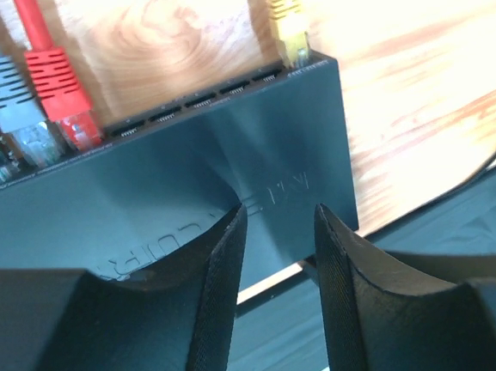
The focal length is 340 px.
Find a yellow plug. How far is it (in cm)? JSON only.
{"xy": [287, 18], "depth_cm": 12.4}
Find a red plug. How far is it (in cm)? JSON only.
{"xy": [65, 100], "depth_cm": 10.9}
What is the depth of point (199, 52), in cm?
13.5
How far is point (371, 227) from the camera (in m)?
0.23
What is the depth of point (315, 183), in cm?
16.0
